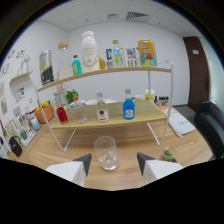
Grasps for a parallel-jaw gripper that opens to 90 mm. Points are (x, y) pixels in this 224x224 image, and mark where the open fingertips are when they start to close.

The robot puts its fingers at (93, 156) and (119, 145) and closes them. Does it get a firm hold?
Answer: Yes

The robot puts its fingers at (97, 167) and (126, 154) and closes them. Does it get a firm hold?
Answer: No

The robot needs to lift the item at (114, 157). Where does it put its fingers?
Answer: [[92, 152], [119, 146]]

